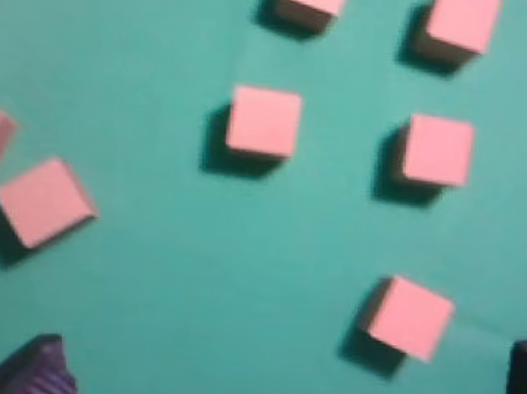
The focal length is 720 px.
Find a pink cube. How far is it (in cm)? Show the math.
Location: (46, 202)
Endpoints: (11, 222), (80, 183)
Span in the image = √((80 − 11)² + (222 − 183)²) = 79 px
Real span ≈ 3.3 cm
Distance from the camera = focal length × real span / span in the image = 720 × 3.3 / 79 = 30.1 cm
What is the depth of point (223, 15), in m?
0.364
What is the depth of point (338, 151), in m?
0.364
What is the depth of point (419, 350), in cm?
33.5
